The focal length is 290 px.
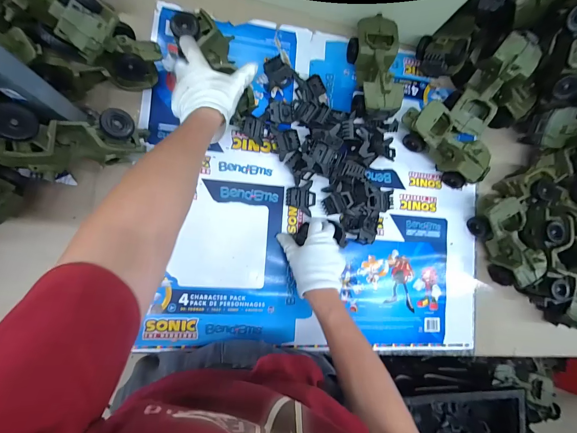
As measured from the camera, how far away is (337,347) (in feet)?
1.312

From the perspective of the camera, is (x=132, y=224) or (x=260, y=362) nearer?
(x=132, y=224)

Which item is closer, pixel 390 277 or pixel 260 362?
pixel 260 362

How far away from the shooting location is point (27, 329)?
0.153 metres

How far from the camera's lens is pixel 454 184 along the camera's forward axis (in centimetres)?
59.1

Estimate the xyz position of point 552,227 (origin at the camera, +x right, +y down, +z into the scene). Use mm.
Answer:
(516, 22, 563)

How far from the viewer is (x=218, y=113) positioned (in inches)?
15.05

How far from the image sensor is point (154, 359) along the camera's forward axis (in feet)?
1.593

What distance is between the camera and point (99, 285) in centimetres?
18.3

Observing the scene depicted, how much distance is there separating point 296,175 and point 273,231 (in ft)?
0.379

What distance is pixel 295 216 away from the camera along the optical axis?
548 mm

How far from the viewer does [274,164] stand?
0.545 meters

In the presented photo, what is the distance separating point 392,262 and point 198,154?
0.429 m

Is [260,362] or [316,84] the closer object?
[260,362]

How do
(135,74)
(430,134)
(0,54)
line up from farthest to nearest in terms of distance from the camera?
(430,134) > (135,74) > (0,54)

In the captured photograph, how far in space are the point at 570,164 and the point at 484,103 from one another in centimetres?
23.1

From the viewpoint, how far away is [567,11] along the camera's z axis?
0.468 meters

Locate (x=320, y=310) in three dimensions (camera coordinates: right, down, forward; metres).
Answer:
(0.049, 0.144, 0.438)

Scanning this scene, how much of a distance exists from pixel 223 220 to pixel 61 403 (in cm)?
39.1

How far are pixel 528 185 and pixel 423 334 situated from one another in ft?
1.186

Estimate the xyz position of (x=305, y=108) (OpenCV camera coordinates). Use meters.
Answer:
(0.032, -0.205, 0.543)

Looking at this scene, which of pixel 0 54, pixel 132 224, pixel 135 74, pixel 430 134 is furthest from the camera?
pixel 430 134

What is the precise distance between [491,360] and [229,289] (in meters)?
0.824
